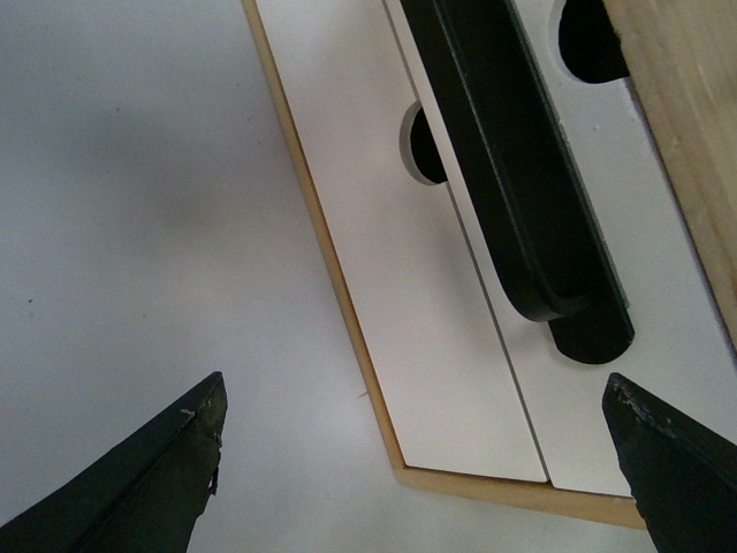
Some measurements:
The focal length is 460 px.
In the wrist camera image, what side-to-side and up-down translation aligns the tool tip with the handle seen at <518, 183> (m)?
right by 0.041 m, up by 0.023 m

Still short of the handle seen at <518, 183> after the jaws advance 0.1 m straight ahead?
no

